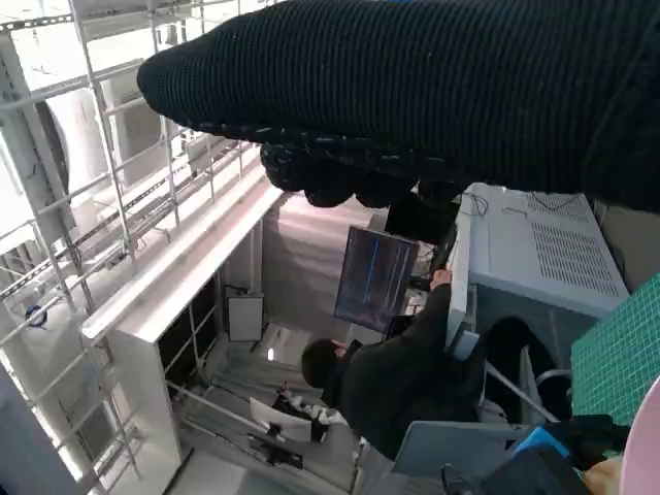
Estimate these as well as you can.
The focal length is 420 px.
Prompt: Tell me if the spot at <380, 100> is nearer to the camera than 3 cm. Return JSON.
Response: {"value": false}

